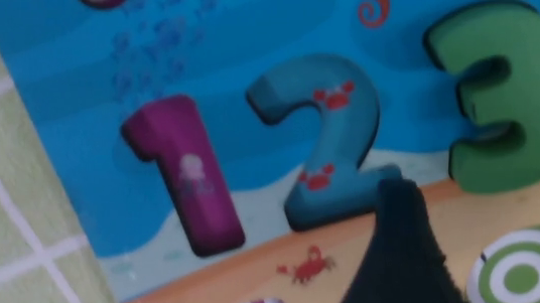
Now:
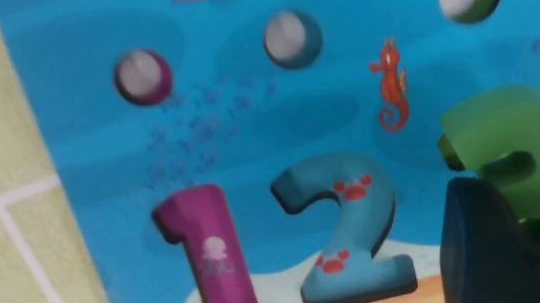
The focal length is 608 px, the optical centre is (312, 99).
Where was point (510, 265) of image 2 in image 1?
on the gripper
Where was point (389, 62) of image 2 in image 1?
out of view
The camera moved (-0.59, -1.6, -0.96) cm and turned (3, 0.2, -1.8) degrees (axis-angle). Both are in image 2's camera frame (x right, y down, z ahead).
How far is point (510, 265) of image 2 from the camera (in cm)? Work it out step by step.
In image 1: it moves with the camera, so can't triangulate
Depth ~ 8.0 cm
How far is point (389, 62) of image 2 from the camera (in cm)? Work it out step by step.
In image 1: out of view, so can't triangulate
Depth ~ 13.4 cm
